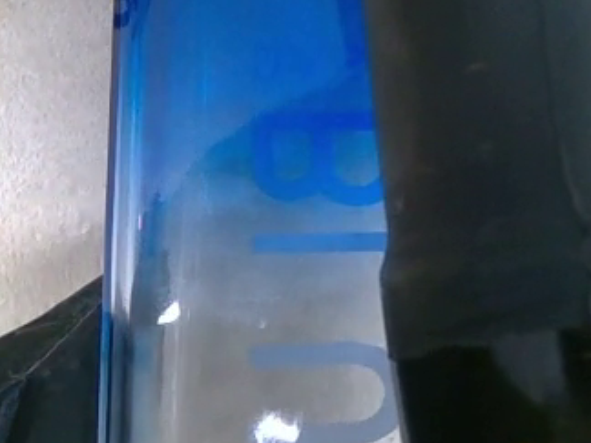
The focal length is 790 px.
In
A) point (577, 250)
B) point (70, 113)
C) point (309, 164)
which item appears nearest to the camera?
point (577, 250)

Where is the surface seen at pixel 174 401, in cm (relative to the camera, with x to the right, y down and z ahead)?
(-1.7, 2.5, 11.4)

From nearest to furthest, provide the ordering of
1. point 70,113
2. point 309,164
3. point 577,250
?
point 577,250 < point 309,164 < point 70,113

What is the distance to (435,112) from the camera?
68 millimetres

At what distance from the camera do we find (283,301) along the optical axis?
11.3cm

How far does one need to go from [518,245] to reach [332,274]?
50 mm

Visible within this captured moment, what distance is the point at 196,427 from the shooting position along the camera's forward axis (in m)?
0.114

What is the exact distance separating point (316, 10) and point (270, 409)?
2.26 inches

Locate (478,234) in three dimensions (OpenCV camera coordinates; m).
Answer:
(0.016, 0.001, 0.066)

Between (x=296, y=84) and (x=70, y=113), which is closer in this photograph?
(x=296, y=84)

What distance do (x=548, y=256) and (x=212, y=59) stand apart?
0.067 meters

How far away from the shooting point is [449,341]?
67 mm

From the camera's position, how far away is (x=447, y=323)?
67 mm

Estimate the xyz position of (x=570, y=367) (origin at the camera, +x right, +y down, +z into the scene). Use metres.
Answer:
(0.022, 0.011, 0.061)

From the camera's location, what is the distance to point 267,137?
0.113m

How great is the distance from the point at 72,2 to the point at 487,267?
15.7 cm

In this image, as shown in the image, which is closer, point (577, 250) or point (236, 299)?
point (577, 250)

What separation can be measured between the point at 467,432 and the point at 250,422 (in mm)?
52

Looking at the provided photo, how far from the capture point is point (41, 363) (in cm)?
10.0

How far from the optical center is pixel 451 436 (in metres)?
0.069

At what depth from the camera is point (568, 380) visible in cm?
6.1
